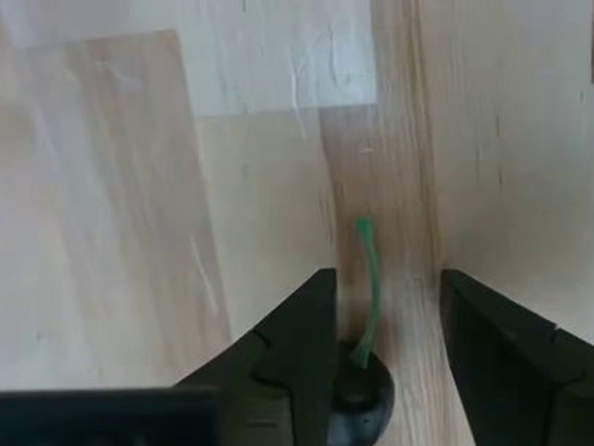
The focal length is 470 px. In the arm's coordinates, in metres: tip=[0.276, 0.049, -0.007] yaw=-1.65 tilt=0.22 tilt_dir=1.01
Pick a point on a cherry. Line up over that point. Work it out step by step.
Cherry: pixel (356, 400)
Going straight down, the gripper lands at: (403, 282)
Error right in the picture: about -0.009 m
Error up in the picture: about -0.027 m
Picture right, in the arm's axes = (cos(yaw), sin(yaw)) = (cos(-1.65), sin(-1.65)) = (-0.079, -0.997)
Picture up, in the arm's axes = (-sin(yaw), cos(yaw)) = (0.997, -0.079)
Move = error right * picture right + error up * picture up = -0.009 * (-0.079, -0.997) + (-0.027) * (0.997, -0.079) = (-0.026, 0.011) m
New position = tip + move = (0.276, 0.049) + (-0.026, 0.011) = (0.250, 0.060) m
Distance to move = sqrt((-0.026)^2 + 0.011^2) = 0.028 m
Lined up to begin with (within 0.02 m)? 0.028 >= 0.02, so no
